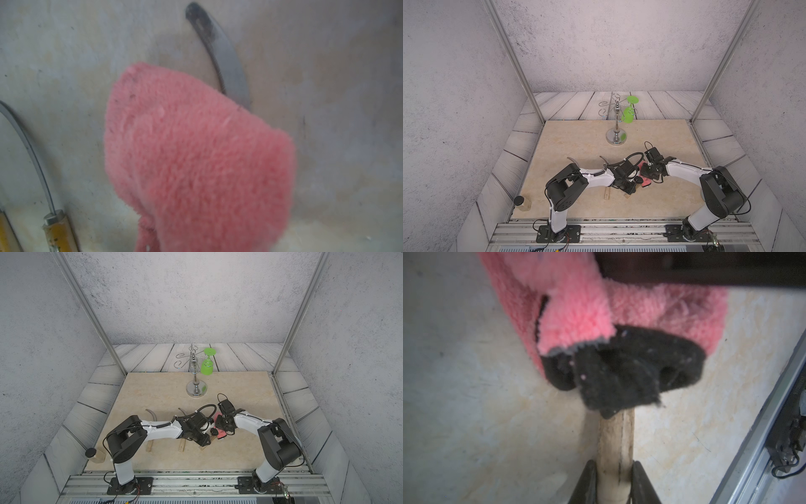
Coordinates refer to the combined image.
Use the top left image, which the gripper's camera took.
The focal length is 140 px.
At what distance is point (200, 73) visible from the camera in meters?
0.09

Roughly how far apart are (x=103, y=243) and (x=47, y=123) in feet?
0.47

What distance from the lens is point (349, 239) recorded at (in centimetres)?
8.3

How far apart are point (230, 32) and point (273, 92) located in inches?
1.53

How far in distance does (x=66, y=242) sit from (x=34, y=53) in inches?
7.76

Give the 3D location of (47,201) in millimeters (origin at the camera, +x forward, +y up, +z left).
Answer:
(186, -83, 201)

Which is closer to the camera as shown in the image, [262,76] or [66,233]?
[262,76]

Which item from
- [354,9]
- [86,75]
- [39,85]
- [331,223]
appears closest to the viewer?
[354,9]

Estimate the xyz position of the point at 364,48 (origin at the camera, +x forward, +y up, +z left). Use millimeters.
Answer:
(63, 35, -73)

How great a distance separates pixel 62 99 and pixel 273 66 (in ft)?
0.59

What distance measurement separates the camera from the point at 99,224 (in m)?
0.16

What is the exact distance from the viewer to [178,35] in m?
0.09

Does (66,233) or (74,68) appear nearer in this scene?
(74,68)

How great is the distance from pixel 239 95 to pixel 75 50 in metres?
0.13

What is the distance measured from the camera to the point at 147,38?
93 millimetres

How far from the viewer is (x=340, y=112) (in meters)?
0.07

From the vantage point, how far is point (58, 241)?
16.8 cm

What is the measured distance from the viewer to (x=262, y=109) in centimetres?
8.1

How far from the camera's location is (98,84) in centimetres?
11.5

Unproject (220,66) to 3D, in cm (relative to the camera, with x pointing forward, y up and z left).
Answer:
(8.2, 3.7, -1.2)

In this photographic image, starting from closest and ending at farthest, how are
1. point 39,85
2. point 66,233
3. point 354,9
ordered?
point 354,9, point 39,85, point 66,233

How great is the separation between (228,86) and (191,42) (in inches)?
1.32
